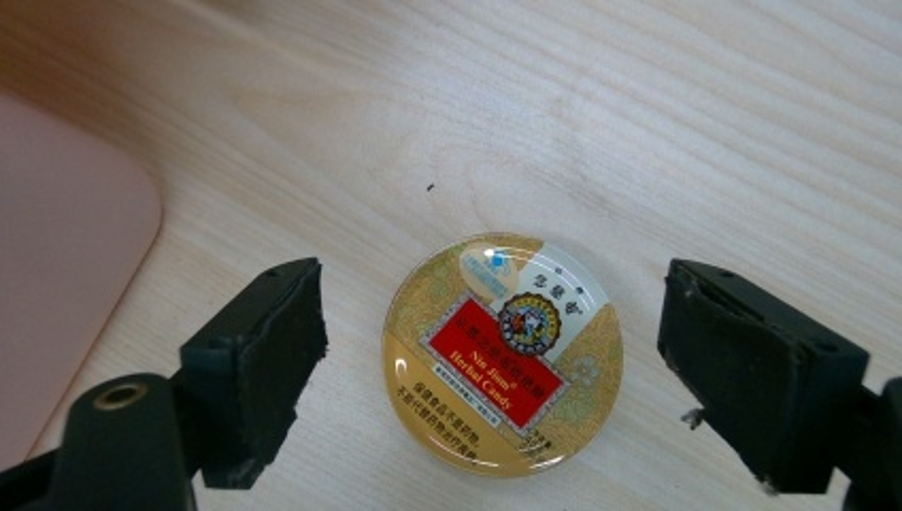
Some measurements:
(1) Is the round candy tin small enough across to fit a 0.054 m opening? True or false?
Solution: False
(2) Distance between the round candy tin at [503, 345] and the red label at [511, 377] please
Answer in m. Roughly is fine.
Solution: 0.01 m
